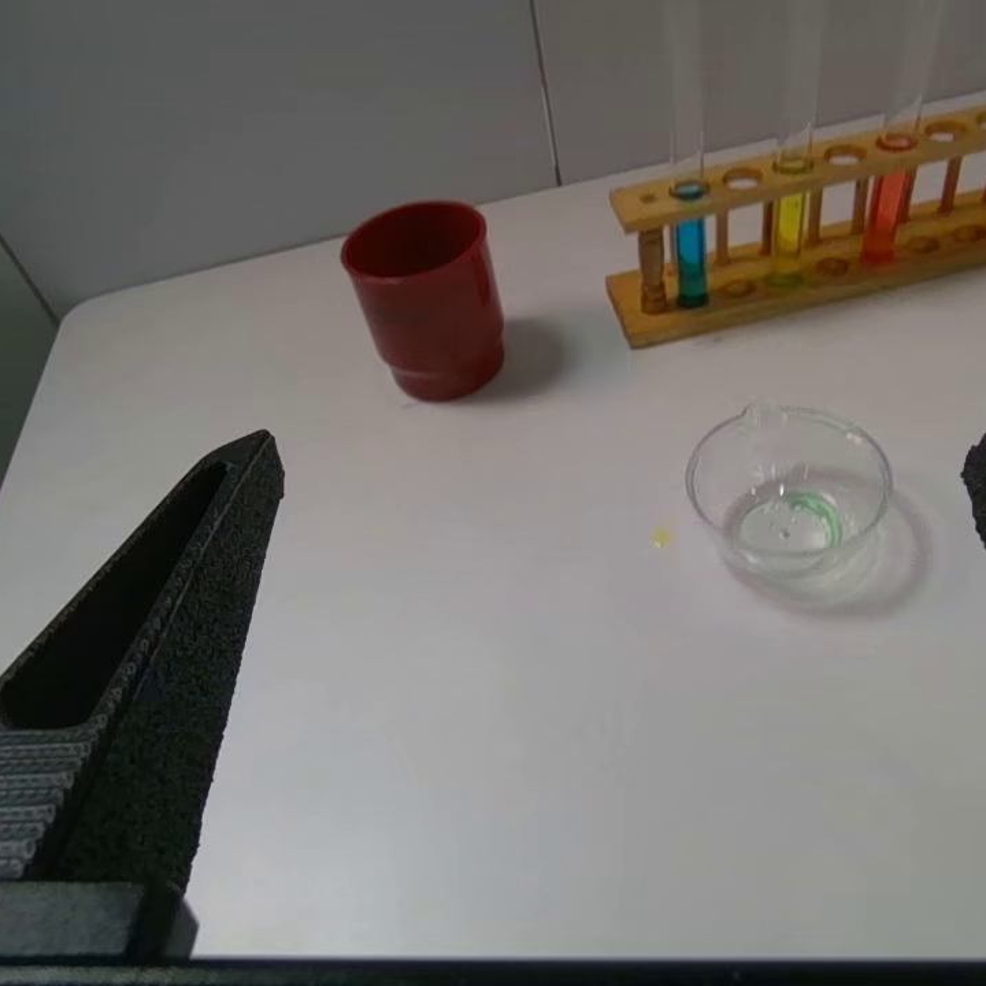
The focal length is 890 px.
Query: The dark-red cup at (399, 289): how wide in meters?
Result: 0.074 meters
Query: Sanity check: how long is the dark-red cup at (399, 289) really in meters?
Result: 0.115 meters
